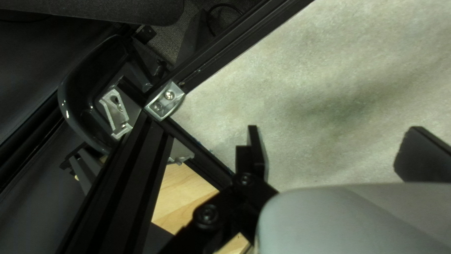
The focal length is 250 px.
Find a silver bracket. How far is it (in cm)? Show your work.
Pixel: (166, 99)
Endpoints: (151, 114), (178, 87)
Size in the image = √((178 - 151)² + (114 - 87)²) = 38 px
Real size ≈ 3.4 cm
Depth = focal length × real size / size in the image = 250 × 3.4 / 38 = 22.4 cm
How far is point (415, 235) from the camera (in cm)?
6.5
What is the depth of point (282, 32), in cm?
19.7
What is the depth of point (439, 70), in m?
0.219
